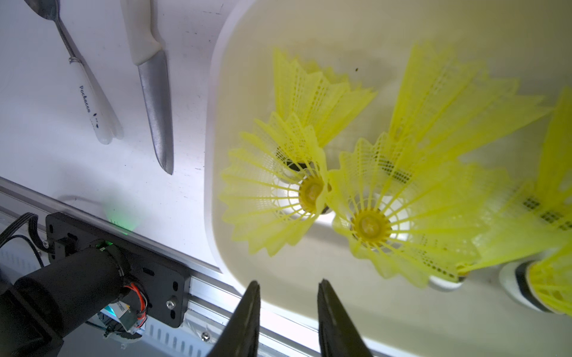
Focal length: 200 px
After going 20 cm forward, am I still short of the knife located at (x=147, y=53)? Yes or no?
No.
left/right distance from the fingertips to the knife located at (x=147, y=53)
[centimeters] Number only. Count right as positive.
-11.7
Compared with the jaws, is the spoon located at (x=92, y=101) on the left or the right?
left
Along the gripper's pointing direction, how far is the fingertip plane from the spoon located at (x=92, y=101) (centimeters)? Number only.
13.7
